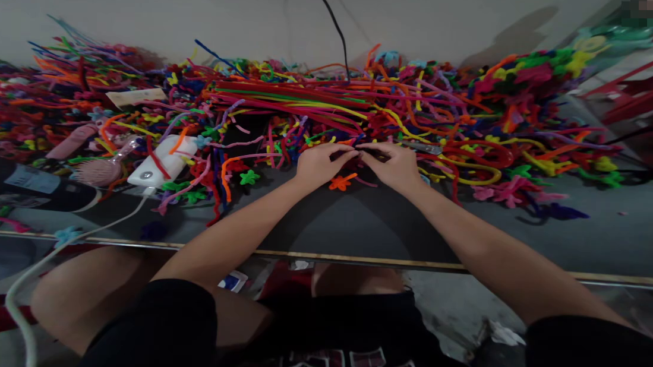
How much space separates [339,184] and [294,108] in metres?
0.219

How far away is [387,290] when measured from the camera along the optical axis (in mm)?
391

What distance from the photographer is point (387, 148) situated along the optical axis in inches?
12.24

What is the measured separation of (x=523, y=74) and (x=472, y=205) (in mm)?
272

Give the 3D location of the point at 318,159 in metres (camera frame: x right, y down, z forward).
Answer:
(-0.013, -0.051, 0.294)

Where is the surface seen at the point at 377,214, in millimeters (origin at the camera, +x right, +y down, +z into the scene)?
(82, 66, 319)

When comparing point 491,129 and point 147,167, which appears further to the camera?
point 491,129

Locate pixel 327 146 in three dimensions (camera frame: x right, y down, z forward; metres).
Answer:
(0.001, -0.080, 0.299)

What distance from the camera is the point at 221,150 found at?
13.41 inches

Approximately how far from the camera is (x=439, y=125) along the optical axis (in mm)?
380

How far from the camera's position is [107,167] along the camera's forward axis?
32.5 centimetres

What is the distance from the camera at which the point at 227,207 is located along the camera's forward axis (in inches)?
12.50

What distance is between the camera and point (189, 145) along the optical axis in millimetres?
341

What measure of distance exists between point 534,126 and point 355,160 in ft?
1.003

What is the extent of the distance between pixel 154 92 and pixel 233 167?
33.9 cm

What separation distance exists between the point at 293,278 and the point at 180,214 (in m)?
0.366

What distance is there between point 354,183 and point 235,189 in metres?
0.221

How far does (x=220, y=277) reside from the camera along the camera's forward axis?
0.762ft

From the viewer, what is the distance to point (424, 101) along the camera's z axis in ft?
1.220

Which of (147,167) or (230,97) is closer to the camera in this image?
(147,167)
